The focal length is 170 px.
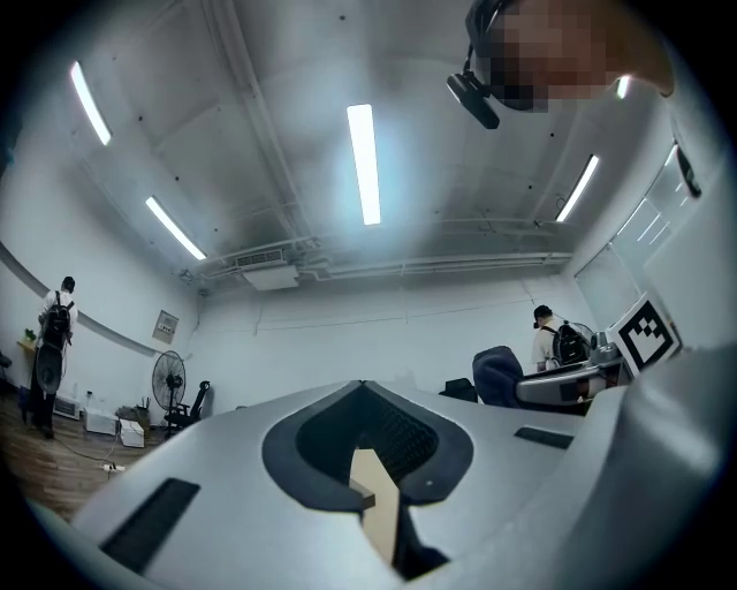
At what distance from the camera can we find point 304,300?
10.041 feet

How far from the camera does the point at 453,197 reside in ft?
8.643

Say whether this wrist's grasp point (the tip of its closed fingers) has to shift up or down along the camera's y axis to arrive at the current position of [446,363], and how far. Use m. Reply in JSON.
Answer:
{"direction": "down", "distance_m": 0.953}

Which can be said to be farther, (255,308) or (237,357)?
(255,308)

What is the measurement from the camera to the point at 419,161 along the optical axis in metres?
2.129

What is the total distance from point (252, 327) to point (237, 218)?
1934 millimetres

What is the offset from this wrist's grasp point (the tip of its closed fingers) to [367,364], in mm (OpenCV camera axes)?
(2, 969, 2303)

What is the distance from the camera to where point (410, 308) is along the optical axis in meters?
2.780

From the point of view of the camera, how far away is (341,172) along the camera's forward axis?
2069 millimetres

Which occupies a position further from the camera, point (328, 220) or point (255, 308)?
point (255, 308)

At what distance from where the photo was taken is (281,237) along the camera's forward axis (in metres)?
2.789

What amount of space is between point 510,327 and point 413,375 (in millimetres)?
1931

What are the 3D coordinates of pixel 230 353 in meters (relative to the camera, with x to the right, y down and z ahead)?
(-2.522, 1.090, 2.639)

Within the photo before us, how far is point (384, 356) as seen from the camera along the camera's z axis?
2448 millimetres

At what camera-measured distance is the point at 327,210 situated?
2.560 meters

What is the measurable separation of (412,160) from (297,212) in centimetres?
190.8

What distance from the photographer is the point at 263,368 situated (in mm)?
2492

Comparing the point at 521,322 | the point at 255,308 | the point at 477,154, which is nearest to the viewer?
the point at 477,154

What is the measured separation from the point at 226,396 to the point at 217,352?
907 millimetres

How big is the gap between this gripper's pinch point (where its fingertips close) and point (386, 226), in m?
2.346

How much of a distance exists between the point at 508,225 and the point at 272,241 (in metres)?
4.730

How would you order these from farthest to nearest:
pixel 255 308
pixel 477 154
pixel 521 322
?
pixel 255 308
pixel 521 322
pixel 477 154

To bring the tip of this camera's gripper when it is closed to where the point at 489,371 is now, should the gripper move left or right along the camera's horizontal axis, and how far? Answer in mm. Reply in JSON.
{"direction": "right", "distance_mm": 146}

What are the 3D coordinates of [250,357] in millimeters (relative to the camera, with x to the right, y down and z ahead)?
(-2028, 1104, 2589)

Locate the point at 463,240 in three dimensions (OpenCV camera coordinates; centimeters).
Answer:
(196.3, -110.6, 319.0)

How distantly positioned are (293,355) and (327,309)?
952 mm

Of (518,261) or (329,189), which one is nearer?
(329,189)
